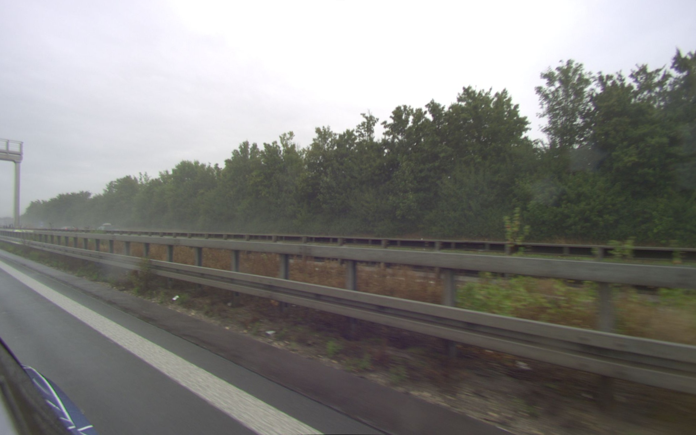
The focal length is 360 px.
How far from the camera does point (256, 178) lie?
4890 cm

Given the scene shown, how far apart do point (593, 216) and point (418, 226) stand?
1303 cm

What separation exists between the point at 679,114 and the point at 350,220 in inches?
1037

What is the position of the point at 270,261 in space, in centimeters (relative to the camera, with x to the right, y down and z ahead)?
(-168, 103, 849)

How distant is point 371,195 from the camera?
3656 centimetres

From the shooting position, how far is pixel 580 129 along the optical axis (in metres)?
26.2

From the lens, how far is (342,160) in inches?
1672

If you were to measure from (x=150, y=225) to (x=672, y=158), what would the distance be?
245 ft

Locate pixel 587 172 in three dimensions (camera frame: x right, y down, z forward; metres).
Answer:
(16.55, -2.85, 24.42)

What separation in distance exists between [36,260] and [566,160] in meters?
30.8

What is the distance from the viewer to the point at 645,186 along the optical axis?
22.6 metres

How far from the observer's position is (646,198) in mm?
23059

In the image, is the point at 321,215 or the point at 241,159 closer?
the point at 321,215

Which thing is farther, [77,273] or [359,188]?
[359,188]

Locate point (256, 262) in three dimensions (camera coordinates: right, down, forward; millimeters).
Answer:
(-2326, 1208, 9744)

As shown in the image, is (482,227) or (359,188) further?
(359,188)

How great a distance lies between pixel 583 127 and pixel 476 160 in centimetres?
751

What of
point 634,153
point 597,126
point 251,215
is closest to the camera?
point 634,153

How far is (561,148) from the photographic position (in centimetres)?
2672

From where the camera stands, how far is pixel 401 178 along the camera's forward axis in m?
33.5

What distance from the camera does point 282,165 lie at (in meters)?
47.9

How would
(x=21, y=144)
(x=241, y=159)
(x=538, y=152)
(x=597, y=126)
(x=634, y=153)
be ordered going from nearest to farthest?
(x=634, y=153) → (x=597, y=126) → (x=538, y=152) → (x=21, y=144) → (x=241, y=159)

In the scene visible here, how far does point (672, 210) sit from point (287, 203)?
35.0m
